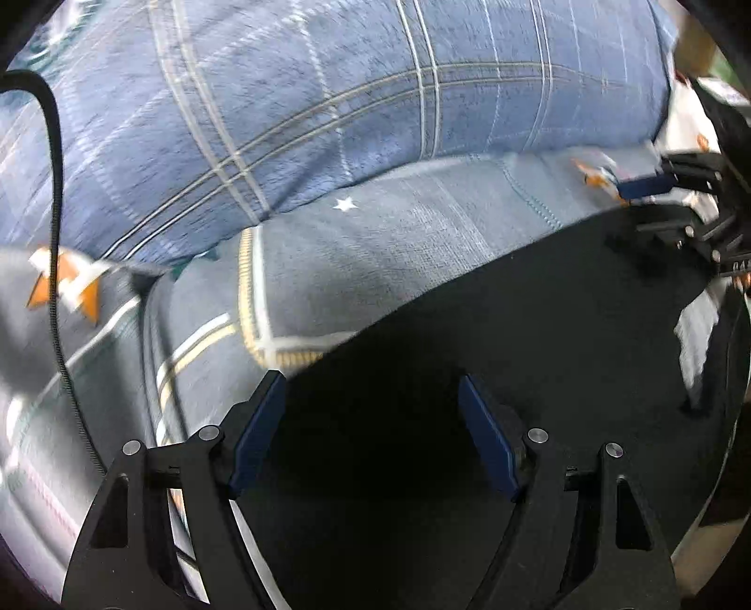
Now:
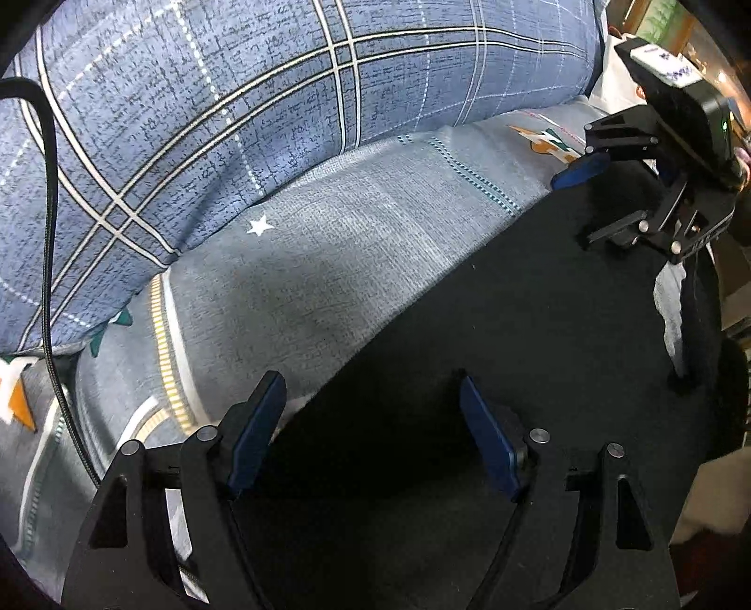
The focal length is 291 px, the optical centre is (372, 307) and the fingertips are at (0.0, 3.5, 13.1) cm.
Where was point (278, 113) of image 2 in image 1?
[372, 117]
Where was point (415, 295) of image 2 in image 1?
[461, 274]
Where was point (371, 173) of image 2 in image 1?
[442, 179]
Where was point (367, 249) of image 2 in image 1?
[429, 235]
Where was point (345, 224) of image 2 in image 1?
[415, 214]
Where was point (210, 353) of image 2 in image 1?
[285, 288]
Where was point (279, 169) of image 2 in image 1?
[367, 162]
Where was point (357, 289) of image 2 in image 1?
[416, 262]
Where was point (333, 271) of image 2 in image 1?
[399, 246]
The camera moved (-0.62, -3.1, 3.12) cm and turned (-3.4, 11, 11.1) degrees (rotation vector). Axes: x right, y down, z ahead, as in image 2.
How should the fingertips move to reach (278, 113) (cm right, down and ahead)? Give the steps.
Match in image 1: (372, 117)
Lens distortion: large, but it has little effect on this depth
Corrected for the turn = (372, 117) rotated by (3.4, -11, -11.1) degrees = (273, 94)
Disparity in y = 94 − 113 = -19 px
Pixels from centre = 94 − 307 = -213 px
Depth = (focal length × move down − pixels from centre × move ahead) ÷ disparity = (291 × (-3.1) − (-213) × 3.12) ÷ (-19) = (-902.1 − (-664.56)) ÷ (-19) = -237.54 ÷ (-19) = 12.5 cm
Right of the camera ≈ -5.1 cm
Down from the camera ≈ -10.5 cm
Offset = (right, down, depth) − fingertips = (-5.1, -10.5, 12.5) − (0.0, 3.5, 13.1) = (-5.1, -14.0, -0.6) cm
Is that point where the fingertips would close? no
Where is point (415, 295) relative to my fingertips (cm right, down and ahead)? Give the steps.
Match in image 1: (461, 274)
Lens distortion: small
Corrected for the turn = (461, 274) rotated by (3.4, -11, -11.1) degrees = (394, 247)
Disparity in y = 247 − 295 = -48 px
Pixels from centre = 247 − 307 = -60 px
Depth = (focal length × move down − pixels from centre × move ahead) ÷ disparity = (291 × (-3.1) − (-60) × 3.12) ÷ (-48) = (-902.1 − (-187.2)) ÷ (-48) = -714.9 ÷ (-48) = 14.9 cm
Right of the camera = (x − centre x) × depth ÷ focal length = (415 − 372) × 14.9 ÷ 291 = 2.2 cm
Down from the camera = (y − centre y) × depth ÷ focal length = (295 − 307) × 14.9 ÷ 291 = -0.6 cm
Offset = (right, down, depth) − fingertips = (2.2, -0.6, 14.9) − (0.0, 3.5, 13.1) = (2.2, -4.1, 1.8) cm
Is that point where the fingertips would close? no
